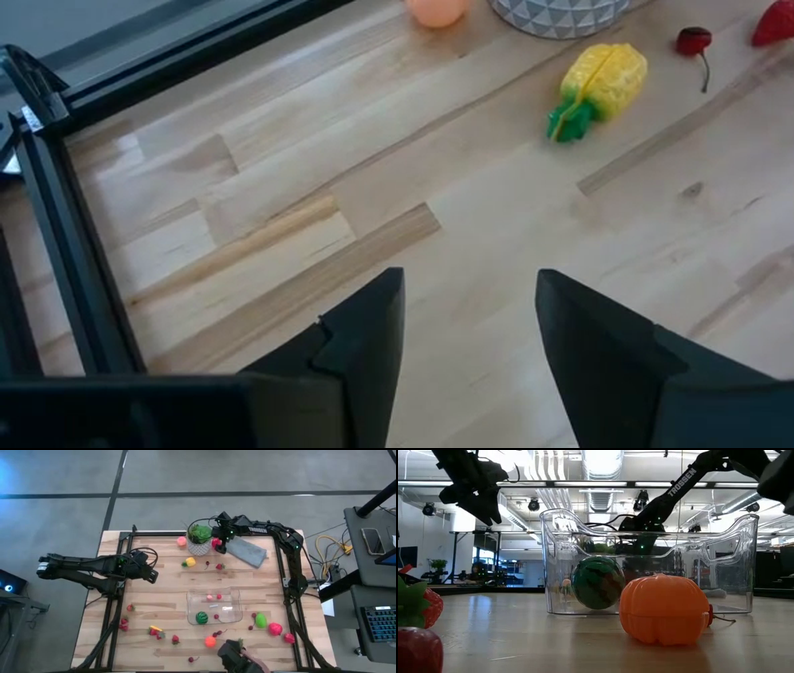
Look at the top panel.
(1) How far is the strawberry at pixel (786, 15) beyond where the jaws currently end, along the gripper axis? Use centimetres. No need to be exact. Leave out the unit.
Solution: 25
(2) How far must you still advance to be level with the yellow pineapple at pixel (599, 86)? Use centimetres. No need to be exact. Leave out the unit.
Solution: 20
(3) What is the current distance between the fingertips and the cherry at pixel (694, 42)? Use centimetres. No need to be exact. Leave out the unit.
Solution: 32
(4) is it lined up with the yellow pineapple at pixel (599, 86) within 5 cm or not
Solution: no
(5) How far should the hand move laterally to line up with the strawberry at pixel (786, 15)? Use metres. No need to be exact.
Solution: right by 0.25
